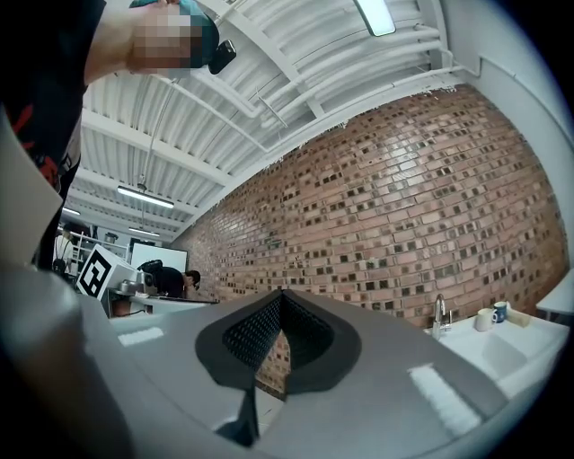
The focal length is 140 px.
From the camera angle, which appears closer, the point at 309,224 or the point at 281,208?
the point at 309,224

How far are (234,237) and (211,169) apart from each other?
46.54 inches

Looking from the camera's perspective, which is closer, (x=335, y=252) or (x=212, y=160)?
(x=335, y=252)

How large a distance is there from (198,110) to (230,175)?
3.835 feet

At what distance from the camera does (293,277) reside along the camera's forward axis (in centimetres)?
100.4

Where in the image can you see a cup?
(485, 320)

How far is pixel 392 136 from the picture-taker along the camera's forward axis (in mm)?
705

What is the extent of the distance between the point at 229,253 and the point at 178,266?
5.692 ft

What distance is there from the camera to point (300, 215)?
108.0 cm

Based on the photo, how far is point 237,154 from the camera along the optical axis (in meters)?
1.737

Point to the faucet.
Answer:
(438,313)

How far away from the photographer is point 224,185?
81.62 inches

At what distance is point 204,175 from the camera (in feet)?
5.847

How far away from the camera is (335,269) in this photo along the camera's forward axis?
2.723ft

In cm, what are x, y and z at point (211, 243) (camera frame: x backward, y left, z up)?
(-195.1, 118.0, -23.3)

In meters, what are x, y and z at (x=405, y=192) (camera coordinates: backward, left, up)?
(-0.640, -0.715, 0.214)

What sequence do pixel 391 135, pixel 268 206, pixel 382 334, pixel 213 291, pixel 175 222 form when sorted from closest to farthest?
pixel 382 334
pixel 391 135
pixel 268 206
pixel 213 291
pixel 175 222

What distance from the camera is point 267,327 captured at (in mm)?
86

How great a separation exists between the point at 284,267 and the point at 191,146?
1.975 m
